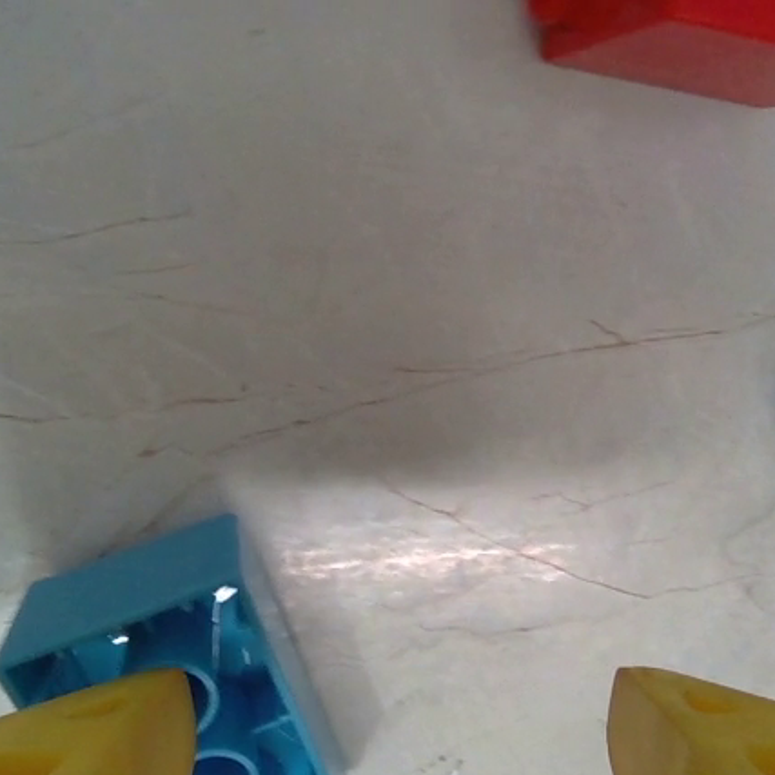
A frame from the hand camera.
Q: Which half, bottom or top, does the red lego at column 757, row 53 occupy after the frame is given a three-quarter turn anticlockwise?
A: bottom
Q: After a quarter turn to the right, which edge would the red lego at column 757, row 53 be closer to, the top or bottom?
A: bottom
